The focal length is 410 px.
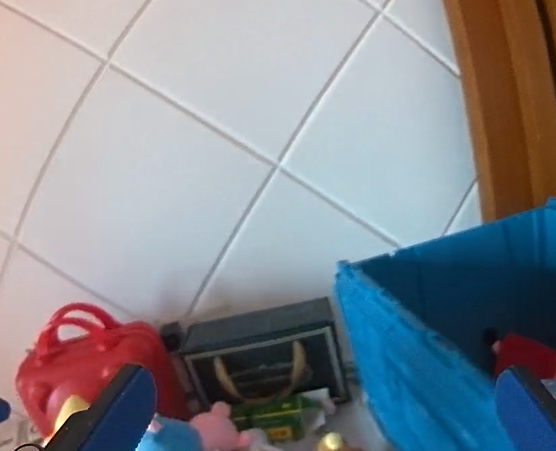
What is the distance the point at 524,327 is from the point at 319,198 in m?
0.480

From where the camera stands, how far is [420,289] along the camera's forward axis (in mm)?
579

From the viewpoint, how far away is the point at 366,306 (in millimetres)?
444

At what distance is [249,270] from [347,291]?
373mm

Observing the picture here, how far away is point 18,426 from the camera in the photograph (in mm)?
792

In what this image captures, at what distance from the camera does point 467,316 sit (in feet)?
1.951

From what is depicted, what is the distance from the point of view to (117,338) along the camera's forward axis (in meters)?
0.641

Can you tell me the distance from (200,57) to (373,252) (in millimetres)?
557

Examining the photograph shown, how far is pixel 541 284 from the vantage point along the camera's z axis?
1.985 ft

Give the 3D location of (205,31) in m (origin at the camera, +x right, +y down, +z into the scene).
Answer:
(-0.154, -0.393, 0.768)

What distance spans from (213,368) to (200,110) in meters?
0.488

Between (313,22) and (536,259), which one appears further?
(313,22)

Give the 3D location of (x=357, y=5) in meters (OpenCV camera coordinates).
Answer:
(0.162, -0.484, 0.804)

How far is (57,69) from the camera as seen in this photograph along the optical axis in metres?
0.728

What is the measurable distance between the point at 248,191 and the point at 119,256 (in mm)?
299

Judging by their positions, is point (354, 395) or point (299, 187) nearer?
point (354, 395)

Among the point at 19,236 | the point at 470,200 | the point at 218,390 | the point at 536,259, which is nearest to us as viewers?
the point at 536,259

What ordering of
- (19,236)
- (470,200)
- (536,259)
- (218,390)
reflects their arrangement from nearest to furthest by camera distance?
(536,259), (218,390), (19,236), (470,200)

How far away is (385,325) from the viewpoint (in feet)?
1.272

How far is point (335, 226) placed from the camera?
874 mm

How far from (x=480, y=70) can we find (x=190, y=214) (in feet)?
2.204

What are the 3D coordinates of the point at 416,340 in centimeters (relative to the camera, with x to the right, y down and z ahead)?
(11.7, 9.8, 32.9)

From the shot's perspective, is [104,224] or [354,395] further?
[104,224]
